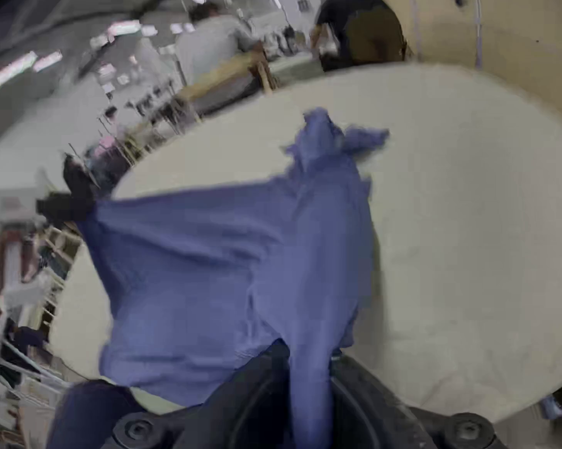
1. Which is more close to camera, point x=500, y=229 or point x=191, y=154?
point x=500, y=229
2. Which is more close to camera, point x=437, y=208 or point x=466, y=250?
point x=466, y=250
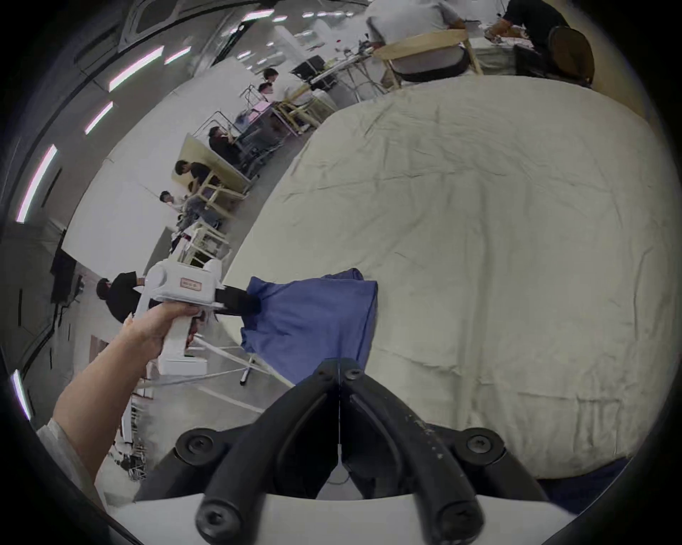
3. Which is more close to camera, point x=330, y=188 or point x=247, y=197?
point x=330, y=188
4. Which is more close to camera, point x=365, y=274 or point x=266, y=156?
point x=365, y=274
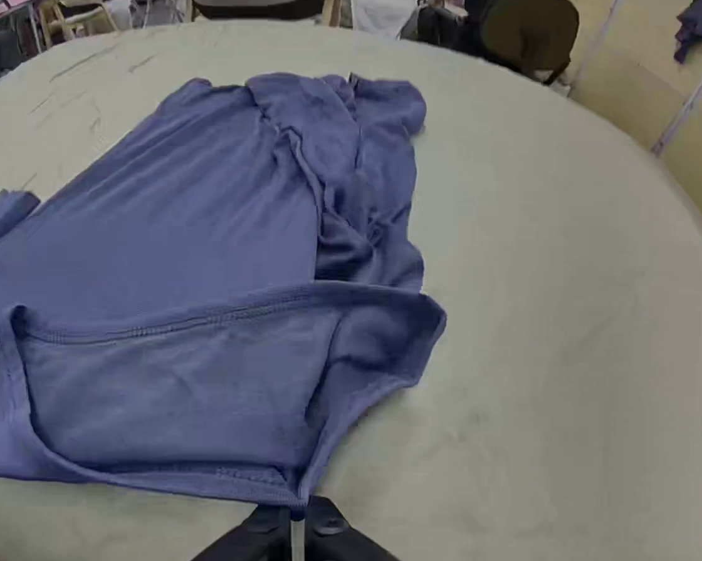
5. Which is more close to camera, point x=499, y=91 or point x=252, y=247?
point x=252, y=247
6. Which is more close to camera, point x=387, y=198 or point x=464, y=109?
point x=387, y=198
